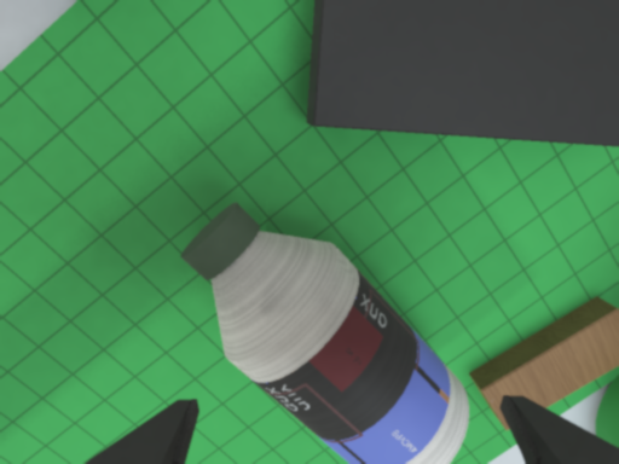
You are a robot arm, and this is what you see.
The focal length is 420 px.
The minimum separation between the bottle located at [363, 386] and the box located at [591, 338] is 3.0 cm.
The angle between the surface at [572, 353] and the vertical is 90°.
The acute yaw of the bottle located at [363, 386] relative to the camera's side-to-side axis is 49°.
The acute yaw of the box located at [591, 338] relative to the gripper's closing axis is 32°.
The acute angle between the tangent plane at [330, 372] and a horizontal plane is 4°.
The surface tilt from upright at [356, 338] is 57°.
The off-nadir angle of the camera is 18°.
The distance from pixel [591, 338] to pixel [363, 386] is 14.2 cm.
